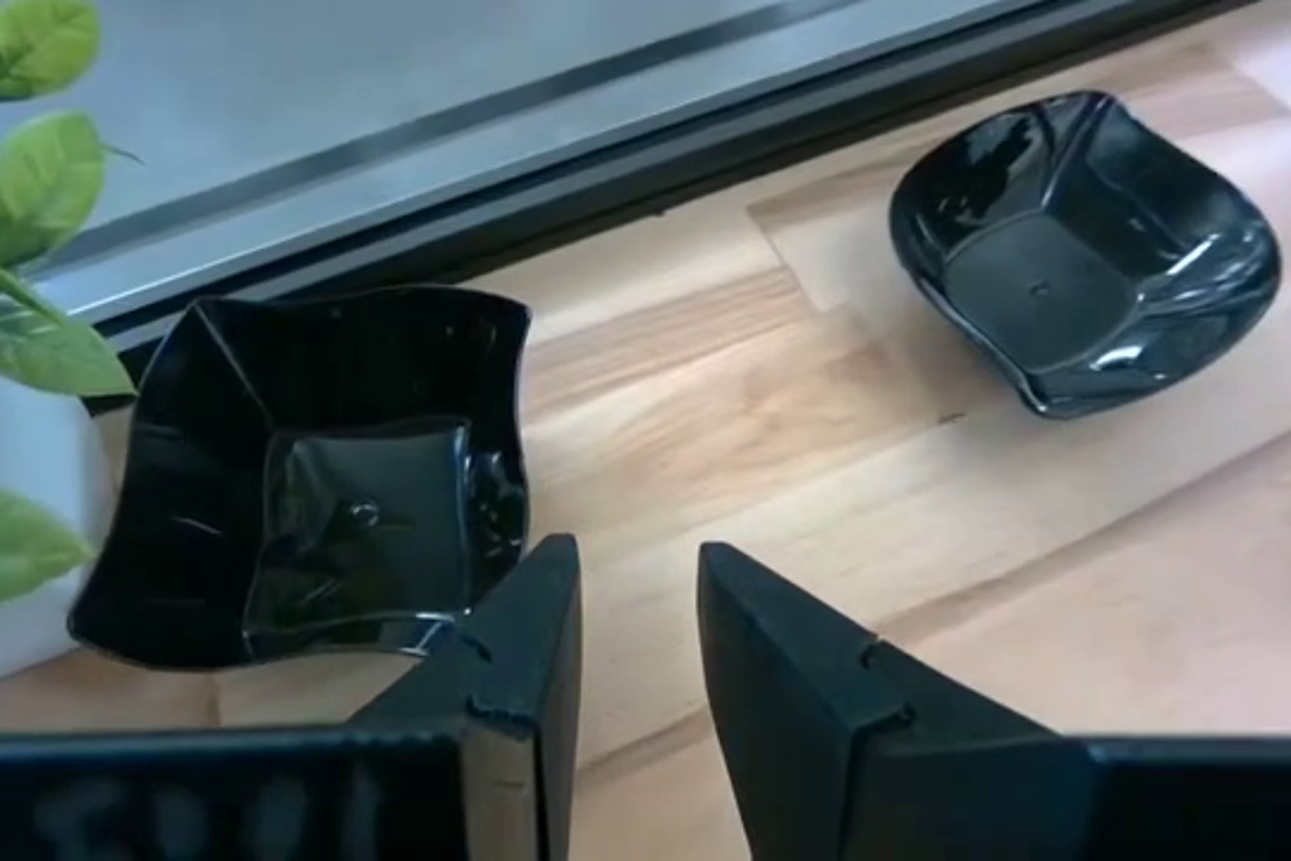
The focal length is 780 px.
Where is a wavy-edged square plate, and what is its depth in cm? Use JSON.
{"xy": [321, 479], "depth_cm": 20.0}
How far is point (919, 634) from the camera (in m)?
0.169
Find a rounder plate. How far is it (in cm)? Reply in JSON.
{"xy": [1079, 221], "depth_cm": 19.6}
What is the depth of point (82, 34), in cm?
13.4
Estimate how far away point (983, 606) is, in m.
0.171
